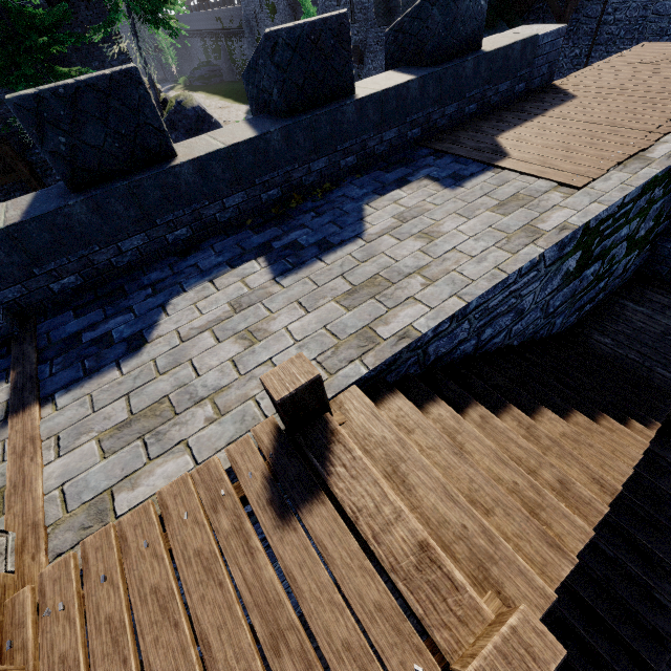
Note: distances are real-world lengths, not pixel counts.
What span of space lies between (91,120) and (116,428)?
3.47m

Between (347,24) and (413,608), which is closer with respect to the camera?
(413,608)

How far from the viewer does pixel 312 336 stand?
11.0 feet

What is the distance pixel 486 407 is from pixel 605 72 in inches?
355

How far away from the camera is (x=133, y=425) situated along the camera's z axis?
2.95m

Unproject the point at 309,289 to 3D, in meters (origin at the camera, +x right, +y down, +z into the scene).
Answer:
(-0.29, -0.52, 3.84)

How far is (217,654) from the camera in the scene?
1.70 meters

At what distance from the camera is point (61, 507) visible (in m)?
2.53

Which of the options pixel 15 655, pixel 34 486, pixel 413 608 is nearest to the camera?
pixel 413 608

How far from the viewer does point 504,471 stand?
2615 mm

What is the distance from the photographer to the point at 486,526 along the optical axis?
6.73 feet

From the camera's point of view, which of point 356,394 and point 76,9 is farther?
point 76,9

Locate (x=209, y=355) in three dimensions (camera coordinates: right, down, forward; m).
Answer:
(-1.27, 0.21, 3.37)

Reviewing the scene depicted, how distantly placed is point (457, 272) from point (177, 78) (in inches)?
3944

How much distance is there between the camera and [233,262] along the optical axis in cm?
449

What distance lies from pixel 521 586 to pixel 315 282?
316 cm

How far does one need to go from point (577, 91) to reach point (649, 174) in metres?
3.90

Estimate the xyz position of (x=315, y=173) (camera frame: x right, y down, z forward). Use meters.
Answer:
(-0.33, -2.63, 5.45)

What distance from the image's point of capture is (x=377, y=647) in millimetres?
1635

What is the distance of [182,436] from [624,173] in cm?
628

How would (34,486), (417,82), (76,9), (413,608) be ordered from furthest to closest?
(76,9)
(417,82)
(34,486)
(413,608)

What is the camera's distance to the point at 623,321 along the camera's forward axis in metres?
6.39

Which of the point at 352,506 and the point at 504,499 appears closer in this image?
the point at 352,506
